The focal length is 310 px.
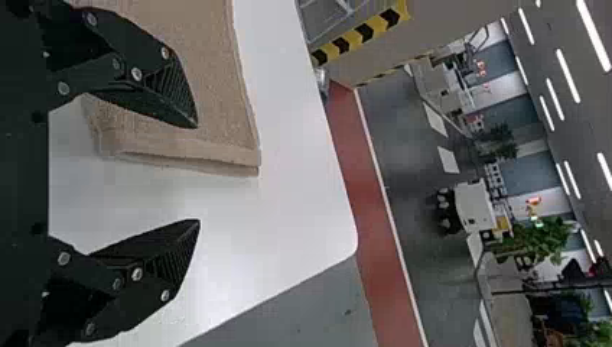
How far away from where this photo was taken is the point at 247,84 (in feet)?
1.32

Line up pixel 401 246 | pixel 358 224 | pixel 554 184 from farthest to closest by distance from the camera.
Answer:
1. pixel 554 184
2. pixel 401 246
3. pixel 358 224

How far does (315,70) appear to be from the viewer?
2231mm

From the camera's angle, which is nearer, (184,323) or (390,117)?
(184,323)

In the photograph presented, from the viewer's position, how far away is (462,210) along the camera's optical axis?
4.59 meters

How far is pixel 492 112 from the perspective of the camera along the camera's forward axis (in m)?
12.74

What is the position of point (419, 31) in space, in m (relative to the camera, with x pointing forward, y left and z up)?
(2.276, -0.793, 1.029)

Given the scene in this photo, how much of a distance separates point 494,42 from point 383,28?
11.93 m

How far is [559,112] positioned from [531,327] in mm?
6569

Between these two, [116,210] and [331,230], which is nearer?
[116,210]

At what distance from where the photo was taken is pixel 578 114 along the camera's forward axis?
23.006ft

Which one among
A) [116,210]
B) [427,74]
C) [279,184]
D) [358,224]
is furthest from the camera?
[427,74]

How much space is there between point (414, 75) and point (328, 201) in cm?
662.8

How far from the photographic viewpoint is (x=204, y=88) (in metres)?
0.32

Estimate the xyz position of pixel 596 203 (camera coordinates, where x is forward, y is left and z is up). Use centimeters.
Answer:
(817.3, -752.4, -81.4)

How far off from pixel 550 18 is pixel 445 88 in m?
2.84

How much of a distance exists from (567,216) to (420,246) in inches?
451.74

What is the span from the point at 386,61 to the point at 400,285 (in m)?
1.92

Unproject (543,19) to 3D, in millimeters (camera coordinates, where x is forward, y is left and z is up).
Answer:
(7030, -5267, 3452)

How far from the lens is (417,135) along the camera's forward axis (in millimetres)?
5213

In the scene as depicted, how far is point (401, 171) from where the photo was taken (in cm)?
378.1

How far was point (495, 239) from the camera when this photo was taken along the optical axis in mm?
7601

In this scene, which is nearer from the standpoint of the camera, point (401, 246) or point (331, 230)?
point (331, 230)
